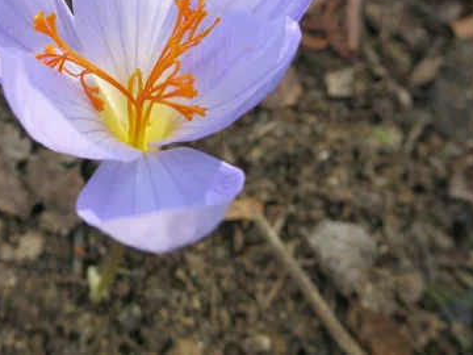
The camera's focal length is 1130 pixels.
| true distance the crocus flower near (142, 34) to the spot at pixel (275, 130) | 0.061 m |
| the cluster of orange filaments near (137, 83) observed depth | 0.197 m |
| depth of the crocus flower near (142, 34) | 0.193 m |
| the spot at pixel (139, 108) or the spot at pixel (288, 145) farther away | The spot at pixel (288, 145) |
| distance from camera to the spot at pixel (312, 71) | 0.256 m |
